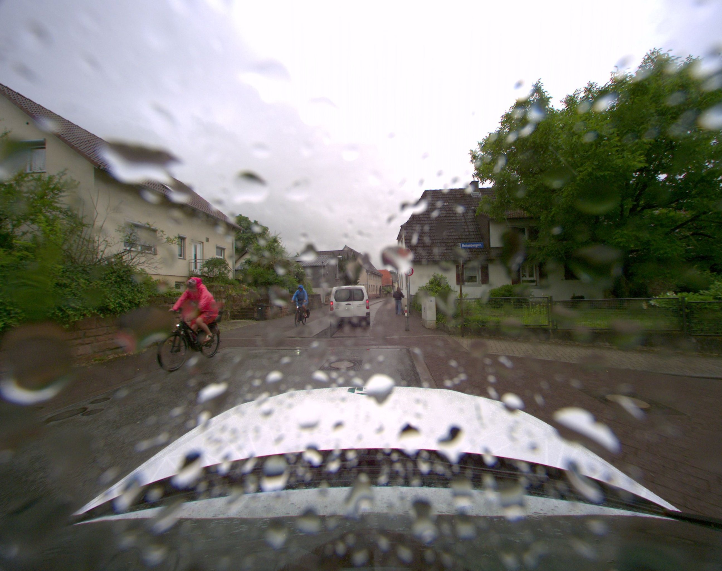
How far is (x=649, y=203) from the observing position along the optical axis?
493 inches

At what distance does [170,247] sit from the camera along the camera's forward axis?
1448 cm

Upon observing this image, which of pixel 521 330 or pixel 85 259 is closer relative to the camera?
pixel 85 259

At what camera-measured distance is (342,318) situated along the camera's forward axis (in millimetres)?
11203

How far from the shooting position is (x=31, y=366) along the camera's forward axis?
4815mm

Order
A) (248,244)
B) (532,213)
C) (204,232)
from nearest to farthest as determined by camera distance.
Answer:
(532,213)
(204,232)
(248,244)

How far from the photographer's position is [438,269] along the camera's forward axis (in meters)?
17.6

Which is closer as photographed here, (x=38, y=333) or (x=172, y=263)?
(x=38, y=333)

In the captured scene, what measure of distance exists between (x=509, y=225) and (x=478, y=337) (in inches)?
523

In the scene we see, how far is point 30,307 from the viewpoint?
185 inches

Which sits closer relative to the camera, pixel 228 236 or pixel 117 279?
pixel 117 279

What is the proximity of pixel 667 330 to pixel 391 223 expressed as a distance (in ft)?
25.5

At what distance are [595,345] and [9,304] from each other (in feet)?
38.8

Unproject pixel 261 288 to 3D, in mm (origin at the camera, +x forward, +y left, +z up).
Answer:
(21208, 8173, -364)

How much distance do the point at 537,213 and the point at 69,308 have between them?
18.2 metres

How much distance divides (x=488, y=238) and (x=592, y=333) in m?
11.9

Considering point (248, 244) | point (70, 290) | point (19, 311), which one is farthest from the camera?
point (248, 244)

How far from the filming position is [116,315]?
6.52 m

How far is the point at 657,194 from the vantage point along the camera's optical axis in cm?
1095

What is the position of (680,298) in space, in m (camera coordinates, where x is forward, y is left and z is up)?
(6.55, -7.63, -0.34)

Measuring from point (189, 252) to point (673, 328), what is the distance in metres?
20.4

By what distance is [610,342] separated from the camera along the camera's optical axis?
6918mm

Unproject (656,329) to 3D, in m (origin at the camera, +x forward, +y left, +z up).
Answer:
(6.61, -7.11, -1.11)
